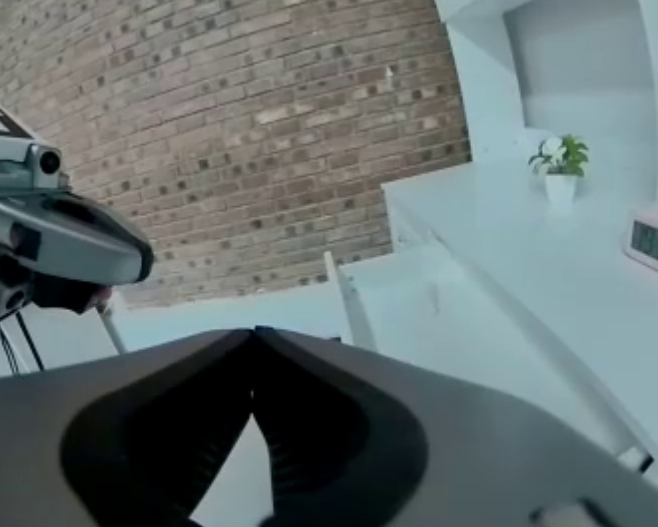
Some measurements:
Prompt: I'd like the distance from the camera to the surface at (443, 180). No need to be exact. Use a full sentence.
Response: From the look of it, the surface at (443, 180) is 97 centimetres from the camera.

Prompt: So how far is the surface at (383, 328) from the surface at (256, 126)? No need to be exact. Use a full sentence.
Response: The segment joining the surface at (383, 328) and the surface at (256, 126) has a length of 85 centimetres.

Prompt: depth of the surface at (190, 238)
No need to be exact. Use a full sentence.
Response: The surface at (190, 238) sits 122 centimetres from the camera.

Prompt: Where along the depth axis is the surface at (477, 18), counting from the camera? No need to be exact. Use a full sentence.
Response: Seen from the camera, the surface at (477, 18) lies at a depth of 83 centimetres.

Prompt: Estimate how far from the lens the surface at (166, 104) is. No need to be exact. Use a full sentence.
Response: Seen from the camera, the surface at (166, 104) lies at a depth of 95 centimetres.

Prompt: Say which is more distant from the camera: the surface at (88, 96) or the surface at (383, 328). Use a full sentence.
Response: Comparing the surface at (383, 328) and the surface at (88, 96), the more distant object is the surface at (88, 96).

